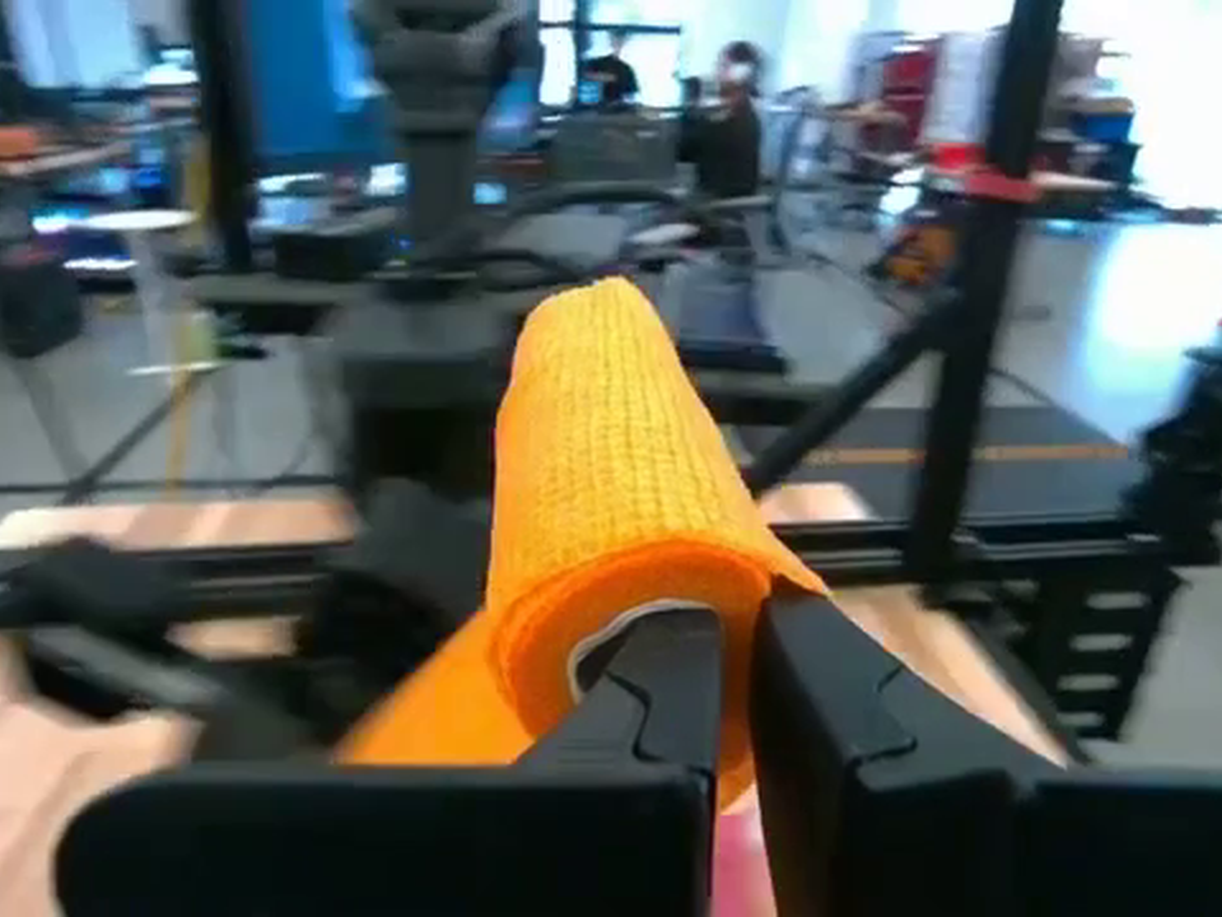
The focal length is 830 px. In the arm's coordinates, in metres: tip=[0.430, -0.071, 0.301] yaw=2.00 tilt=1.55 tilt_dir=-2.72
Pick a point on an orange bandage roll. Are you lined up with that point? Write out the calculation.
Orange bandage roll: pixel (599, 485)
Spot straight below the gripper: (722, 610)
Error right in the image ≈ -0.016 m
Error up in the image ≈ 0.001 m
Image right, in the arm's axes = (cos(yaw), sin(yaw)) = (cos(2.00), sin(2.00)) = (-0.416, 0.909)
Image up, in the arm's axes = (-sin(yaw), cos(yaw)) = (-0.909, -0.416)
Move = error right · image right + error up · image up = -0.016 · (-0.416, 0.909) + 0.001 · (-0.909, -0.416) = (0.006, -0.015) m
Target = tip + move = (0.430, -0.071) + (0.006, -0.015) = (0.436, -0.086) m
Length of the move = √(0.006² + (-0.015)²) = 0.016 m
Lined up (within 0.02 m)? 0.016 < 0.02, so yes
